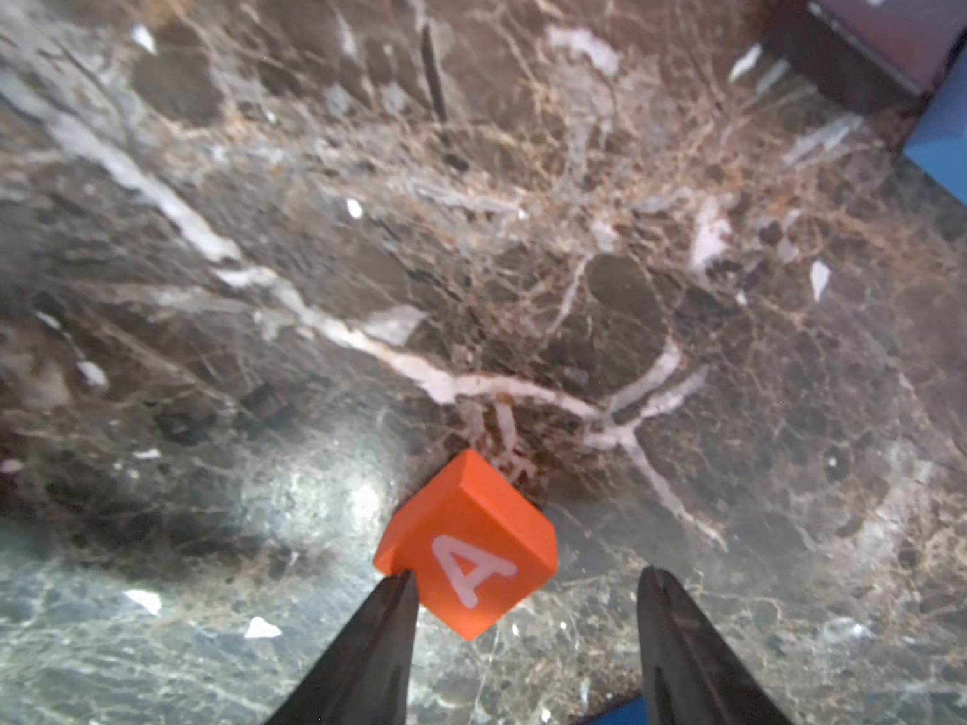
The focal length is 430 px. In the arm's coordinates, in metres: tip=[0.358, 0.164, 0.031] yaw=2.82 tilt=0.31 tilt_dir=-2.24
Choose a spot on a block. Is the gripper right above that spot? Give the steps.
Block: at (467, 542)
Going straight down, the gripper lands at: (522, 591)
Error right in the image: about -0.012 m
Error up in the image: about 0.012 m
Image right, in the arm's axes = (cos(yaw), sin(yaw)) = (cos(2.82), sin(2.82)) = (-0.949, 0.316)
Image up, in the arm's axes = (-sin(yaw), cos(yaw)) = (-0.316, -0.949)
Move = error right * image right + error up * image up = -0.012 * (-0.949, 0.316) + 0.012 * (-0.316, -0.949) = (0.008, -0.015) m
Target = tip + move = (0.358, 0.164) + (0.008, -0.015) = (0.366, 0.149) m
Distance to move = sqrt(0.008^2 + (-0.015)^2) = 0.017 m
Lined up (within 0.02 m)? 0.017 < 0.02, so yes
